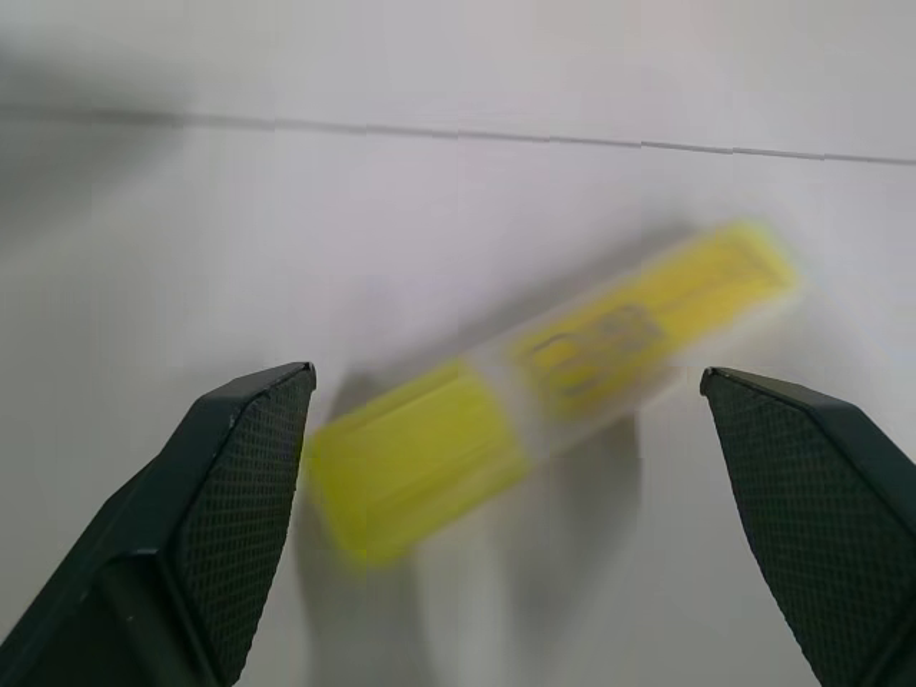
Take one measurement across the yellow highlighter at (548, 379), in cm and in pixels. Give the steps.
Physical size: about 2.5 cm
Edge pixels: (517, 328), (584, 438)
Apparent size = sqrt((584 - 517)^2 + (438 - 328)^2) = 129 px
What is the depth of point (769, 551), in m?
0.080
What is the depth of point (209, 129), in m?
0.149
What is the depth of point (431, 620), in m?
0.097
